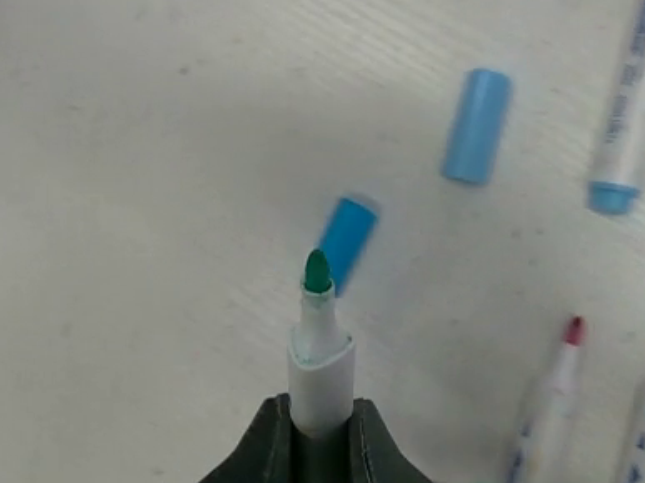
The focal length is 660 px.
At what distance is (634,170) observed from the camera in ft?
0.558

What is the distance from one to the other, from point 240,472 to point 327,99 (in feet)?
0.432

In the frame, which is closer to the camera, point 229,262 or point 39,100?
point 229,262

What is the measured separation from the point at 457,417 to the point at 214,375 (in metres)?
0.081

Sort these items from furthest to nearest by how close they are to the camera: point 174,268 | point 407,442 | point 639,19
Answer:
point 174,268 → point 407,442 → point 639,19

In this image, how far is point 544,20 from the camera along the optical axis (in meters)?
0.184

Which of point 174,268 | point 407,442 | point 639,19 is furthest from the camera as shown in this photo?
point 174,268

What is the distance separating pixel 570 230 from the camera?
18.1 centimetres

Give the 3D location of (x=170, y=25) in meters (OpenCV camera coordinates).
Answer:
(-0.050, -0.071, 0.221)

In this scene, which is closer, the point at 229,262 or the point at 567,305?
the point at 567,305

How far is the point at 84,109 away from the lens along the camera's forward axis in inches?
9.18

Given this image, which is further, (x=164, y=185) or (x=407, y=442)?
(x=164, y=185)

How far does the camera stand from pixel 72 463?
0.780 feet

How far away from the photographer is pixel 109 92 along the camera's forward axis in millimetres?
230

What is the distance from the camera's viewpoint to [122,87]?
22.8 cm

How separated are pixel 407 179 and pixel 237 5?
0.078 m

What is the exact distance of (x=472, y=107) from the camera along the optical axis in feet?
0.597

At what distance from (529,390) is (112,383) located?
0.468ft

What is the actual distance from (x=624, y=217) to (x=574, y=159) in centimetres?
2.1

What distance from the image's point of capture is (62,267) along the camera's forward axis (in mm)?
238

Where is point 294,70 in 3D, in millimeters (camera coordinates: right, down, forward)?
(-9, -52, 207)

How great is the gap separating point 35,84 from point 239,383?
131 mm

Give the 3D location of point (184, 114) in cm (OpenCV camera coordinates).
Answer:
(-4.6, -4.2, 22.0)
